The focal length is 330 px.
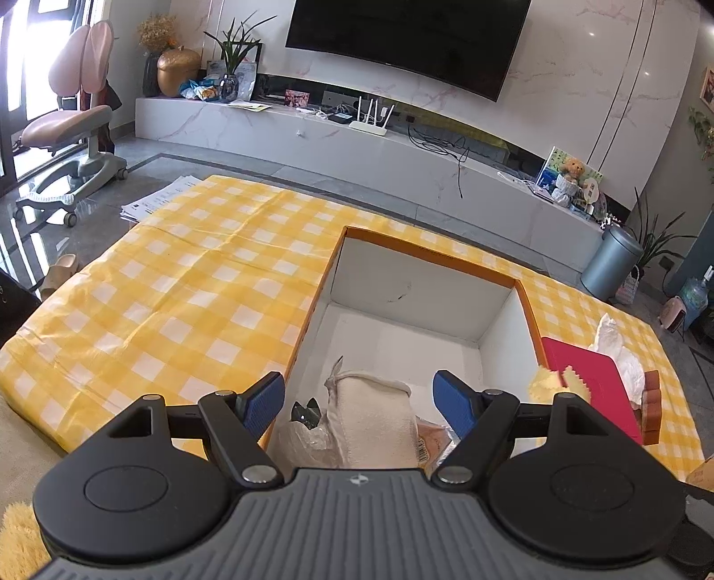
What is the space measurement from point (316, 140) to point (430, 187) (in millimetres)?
614

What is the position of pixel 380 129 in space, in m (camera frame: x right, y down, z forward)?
(0.111, -0.852, 1.538)

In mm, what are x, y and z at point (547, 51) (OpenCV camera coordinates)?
(962, -1256, 1135)

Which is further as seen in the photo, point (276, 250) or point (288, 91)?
point (288, 91)

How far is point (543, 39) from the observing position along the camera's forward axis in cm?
110.2

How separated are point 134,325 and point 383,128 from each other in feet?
5.221

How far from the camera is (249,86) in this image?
1.558 meters

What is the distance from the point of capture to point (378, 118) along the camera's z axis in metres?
1.561

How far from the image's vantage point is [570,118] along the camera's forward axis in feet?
4.336

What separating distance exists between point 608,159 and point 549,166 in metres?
0.400

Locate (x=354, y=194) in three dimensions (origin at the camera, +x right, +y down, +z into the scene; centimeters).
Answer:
(-1.9, -48.9, 153.4)

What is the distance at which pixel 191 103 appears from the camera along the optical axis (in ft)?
4.868

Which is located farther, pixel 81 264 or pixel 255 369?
pixel 81 264

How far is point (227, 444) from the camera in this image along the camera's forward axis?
67 millimetres

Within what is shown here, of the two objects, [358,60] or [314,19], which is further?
[358,60]

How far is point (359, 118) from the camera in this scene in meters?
1.580

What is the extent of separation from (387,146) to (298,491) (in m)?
1.619

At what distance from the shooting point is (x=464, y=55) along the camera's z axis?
1.219 m

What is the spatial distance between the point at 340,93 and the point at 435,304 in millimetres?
1644

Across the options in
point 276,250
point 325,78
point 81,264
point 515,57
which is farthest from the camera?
point 325,78

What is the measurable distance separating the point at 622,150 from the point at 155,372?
2184 mm

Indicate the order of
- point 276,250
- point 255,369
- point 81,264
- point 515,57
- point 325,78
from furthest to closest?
point 325,78 → point 515,57 → point 81,264 → point 276,250 → point 255,369

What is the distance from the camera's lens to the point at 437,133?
62.94 inches
